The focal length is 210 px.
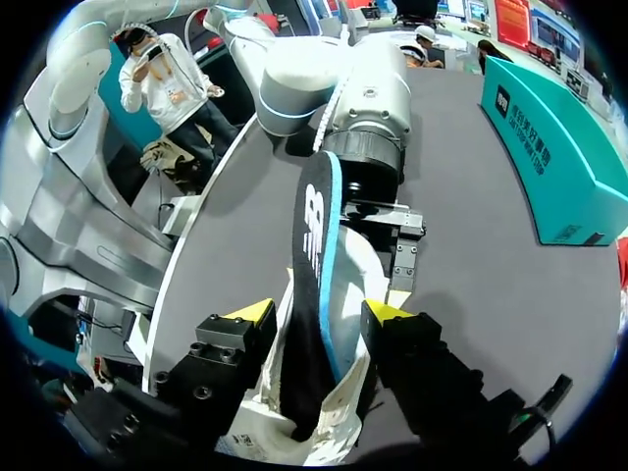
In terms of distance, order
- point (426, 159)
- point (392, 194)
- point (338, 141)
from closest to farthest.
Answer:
1. point (338, 141)
2. point (392, 194)
3. point (426, 159)

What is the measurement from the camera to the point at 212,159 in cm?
129.5

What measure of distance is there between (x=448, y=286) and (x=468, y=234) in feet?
0.24

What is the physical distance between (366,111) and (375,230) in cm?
12.5

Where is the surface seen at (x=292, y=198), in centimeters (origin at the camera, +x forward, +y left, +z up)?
(32.7, 4.1, 4.3)

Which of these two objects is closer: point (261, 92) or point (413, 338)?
point (413, 338)

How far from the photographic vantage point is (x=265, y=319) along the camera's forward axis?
92 mm

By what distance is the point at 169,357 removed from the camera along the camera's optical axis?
243mm

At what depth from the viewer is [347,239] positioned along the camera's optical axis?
141 mm

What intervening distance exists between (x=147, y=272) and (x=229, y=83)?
1.74 metres

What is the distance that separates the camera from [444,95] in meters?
0.37

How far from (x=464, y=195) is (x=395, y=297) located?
0.19 metres

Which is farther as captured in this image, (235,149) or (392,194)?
(235,149)

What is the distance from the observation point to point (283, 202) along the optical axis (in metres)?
0.33

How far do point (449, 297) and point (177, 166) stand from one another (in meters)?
1.81

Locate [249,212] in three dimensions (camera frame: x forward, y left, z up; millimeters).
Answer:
(343, 118, 23)

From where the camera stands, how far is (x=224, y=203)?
380mm

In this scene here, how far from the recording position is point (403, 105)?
0.634ft

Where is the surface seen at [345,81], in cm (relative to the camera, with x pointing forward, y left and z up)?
(21.3, -3.4, 17.9)

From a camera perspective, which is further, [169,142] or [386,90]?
[169,142]

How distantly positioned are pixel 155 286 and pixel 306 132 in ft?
2.10

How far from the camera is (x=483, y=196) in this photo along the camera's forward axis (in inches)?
8.99

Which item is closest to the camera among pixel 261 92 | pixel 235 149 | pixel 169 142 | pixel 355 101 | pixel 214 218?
pixel 355 101
